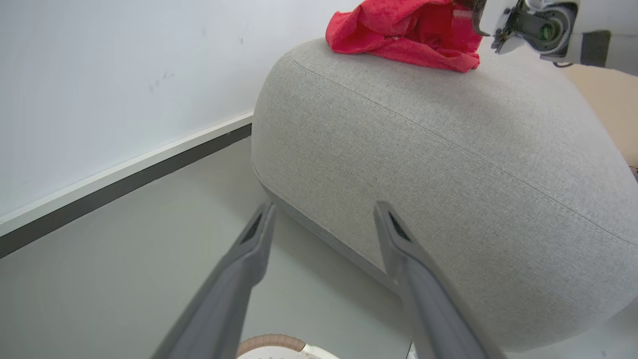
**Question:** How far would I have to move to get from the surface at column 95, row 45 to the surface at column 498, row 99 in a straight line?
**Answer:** 56.0 cm.

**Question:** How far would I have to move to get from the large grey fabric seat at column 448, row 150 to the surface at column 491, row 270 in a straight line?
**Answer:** 15.0 cm.

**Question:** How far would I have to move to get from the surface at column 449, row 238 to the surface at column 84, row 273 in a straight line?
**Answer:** 54.7 cm.

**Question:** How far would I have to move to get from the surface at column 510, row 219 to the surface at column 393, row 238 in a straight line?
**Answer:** 24.4 cm.

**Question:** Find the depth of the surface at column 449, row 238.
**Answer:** 28.9 cm.

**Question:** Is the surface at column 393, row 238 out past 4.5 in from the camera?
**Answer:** No.

